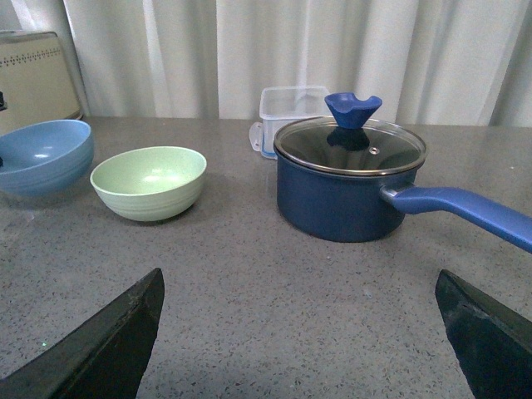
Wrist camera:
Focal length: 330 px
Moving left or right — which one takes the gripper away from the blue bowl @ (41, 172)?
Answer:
right
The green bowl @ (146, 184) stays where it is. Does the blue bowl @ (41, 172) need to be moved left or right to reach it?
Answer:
right
